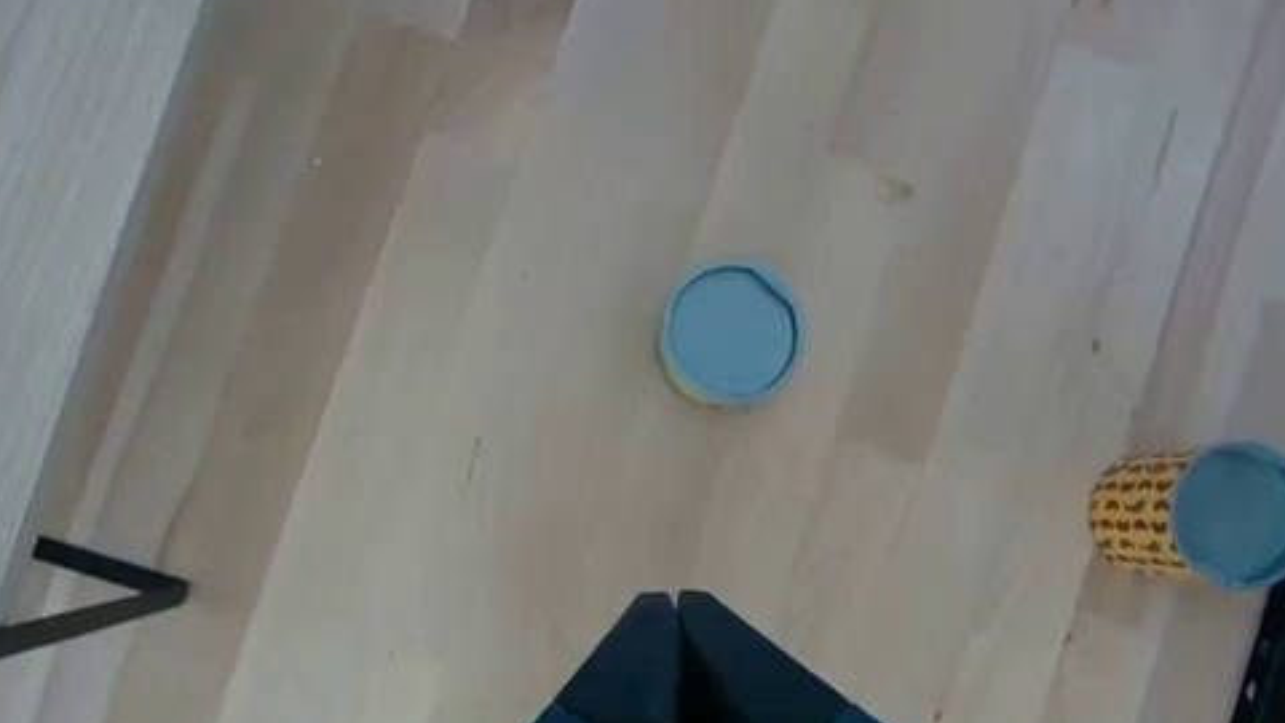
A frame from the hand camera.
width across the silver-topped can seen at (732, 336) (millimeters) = 67
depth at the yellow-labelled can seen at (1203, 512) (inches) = 15
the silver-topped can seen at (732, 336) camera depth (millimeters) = 396
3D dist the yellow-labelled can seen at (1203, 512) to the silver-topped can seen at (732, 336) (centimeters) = 22
